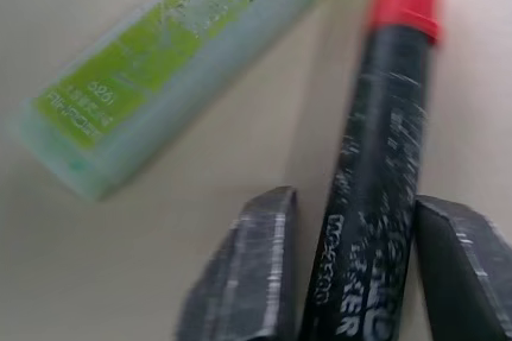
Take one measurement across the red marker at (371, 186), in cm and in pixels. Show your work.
Actual size ≈ 1.6 cm
Opposite edges: (333, 180), (414, 193)
Size in the image = √((414 − 333)² + (193 − 180)²) = 82 px
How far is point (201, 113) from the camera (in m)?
0.11
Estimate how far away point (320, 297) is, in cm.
8.3
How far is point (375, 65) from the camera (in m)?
0.10
